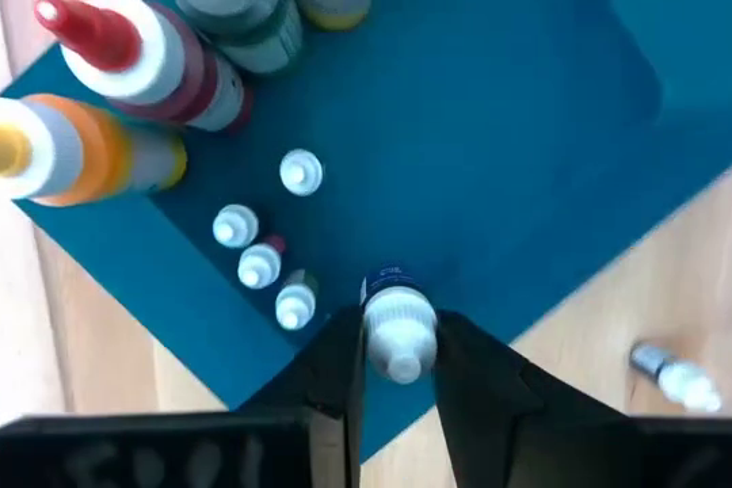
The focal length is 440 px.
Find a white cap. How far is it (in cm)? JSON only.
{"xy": [300, 163], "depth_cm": 17.8}
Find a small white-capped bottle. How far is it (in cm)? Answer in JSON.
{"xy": [682, 380], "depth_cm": 21.2}
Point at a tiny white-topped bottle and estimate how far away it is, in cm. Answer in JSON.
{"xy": [237, 222], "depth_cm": 17.9}
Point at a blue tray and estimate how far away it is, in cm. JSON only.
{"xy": [517, 124], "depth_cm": 21.7}
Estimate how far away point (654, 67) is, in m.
0.215
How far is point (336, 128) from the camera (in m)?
0.213
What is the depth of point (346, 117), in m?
0.212
